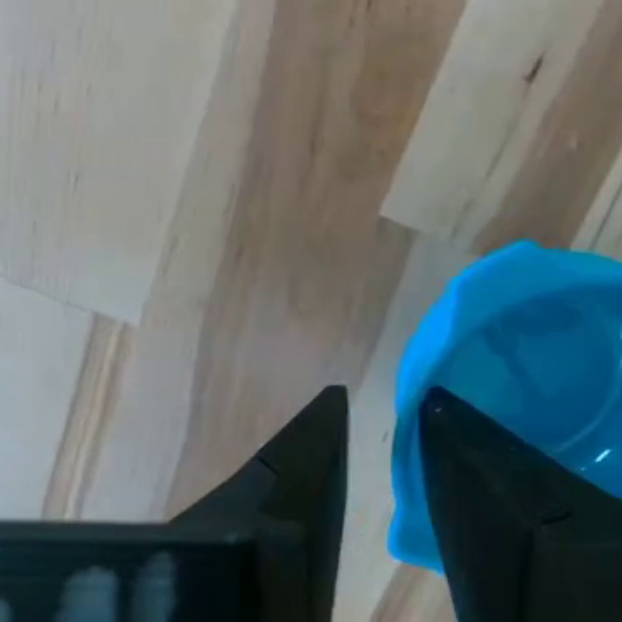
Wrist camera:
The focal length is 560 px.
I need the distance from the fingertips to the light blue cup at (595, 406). about 6.0cm
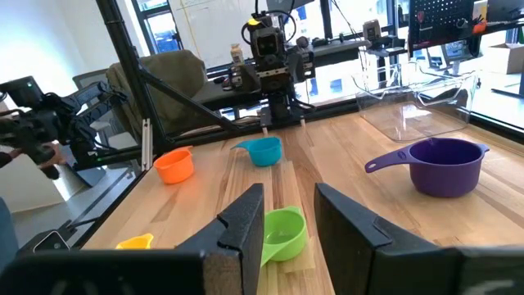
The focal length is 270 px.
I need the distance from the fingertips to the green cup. about 25.3cm
